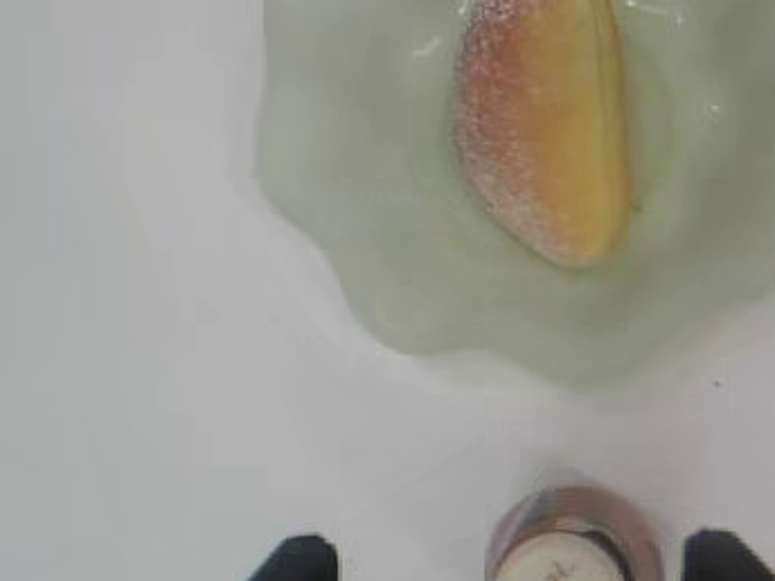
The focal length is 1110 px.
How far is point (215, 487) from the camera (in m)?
0.445
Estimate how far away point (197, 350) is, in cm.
45.5
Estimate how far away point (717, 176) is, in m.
0.428
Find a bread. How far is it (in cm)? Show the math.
Position in the image: (537, 77)
Edges: (456, 115), (623, 104)
Size in the image = sqrt((623 - 456)^2 + (115 - 104)^2) = 167 px
True size: about 6.0 cm
Distance from the camera = focal length * true size / size in the image = 1110 * 6.0 / 167 = 39.9 cm
